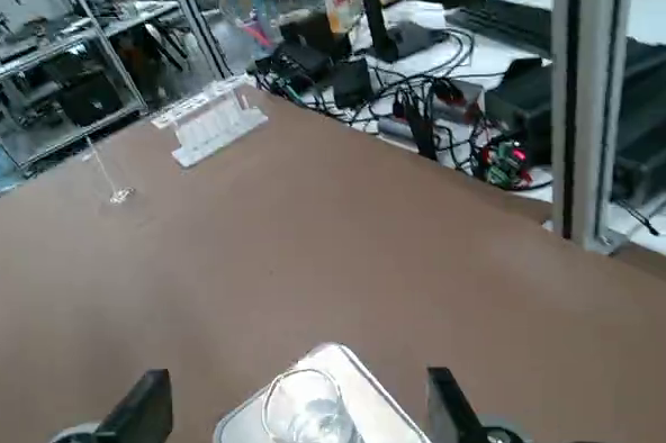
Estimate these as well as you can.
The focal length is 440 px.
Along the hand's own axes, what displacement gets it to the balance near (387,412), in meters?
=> 0.058 meters right, 0.127 meters down, 0.186 meters forward.
